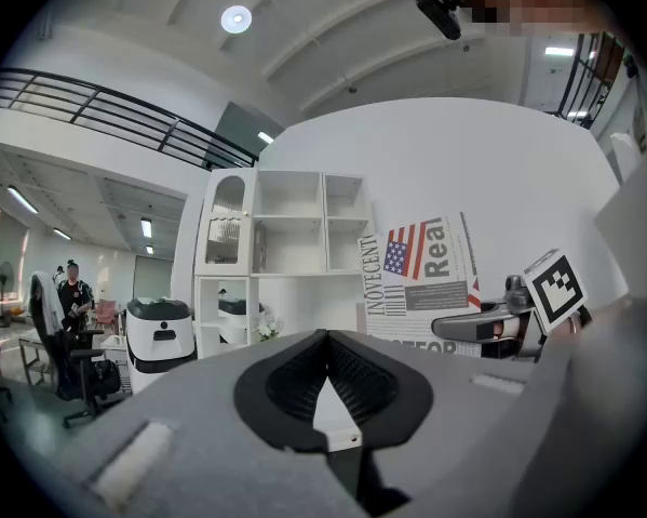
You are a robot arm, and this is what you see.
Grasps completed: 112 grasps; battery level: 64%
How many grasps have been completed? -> 112 grasps
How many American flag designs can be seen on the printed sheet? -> One
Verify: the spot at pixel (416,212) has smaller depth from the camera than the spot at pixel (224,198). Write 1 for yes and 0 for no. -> 0
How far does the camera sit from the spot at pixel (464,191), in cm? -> Looking through the camera, the spot at pixel (464,191) is about 77.5 cm away.
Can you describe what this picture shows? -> A wide-angle view past a dark gripper shows a white shelf unit, a newspaper-style print and another device with a black-and-white square marker, with a person and an office chair off to the left in a large white room.
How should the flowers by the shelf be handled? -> Gently, by the stems, without crushing the petals
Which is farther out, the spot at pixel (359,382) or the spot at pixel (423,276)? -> As for the spot at pixel (359,382) and the spot at pixel (423,276), the farther away is the spot at pixel (423,276).
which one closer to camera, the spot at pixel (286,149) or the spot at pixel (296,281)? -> Of the spot at pixel (286,149) and the spot at pixel (296,281), the camera is closer to the spot at pixel (296,281).
